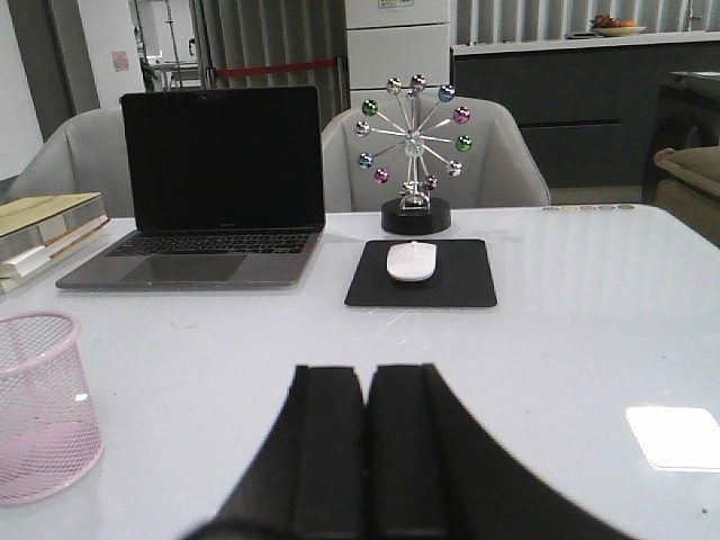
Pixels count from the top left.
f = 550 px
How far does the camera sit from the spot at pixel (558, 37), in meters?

3.47 m

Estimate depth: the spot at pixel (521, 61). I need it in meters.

3.04 m

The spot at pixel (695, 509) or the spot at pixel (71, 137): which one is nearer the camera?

The spot at pixel (695, 509)

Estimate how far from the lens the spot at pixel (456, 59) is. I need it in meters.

3.06 m

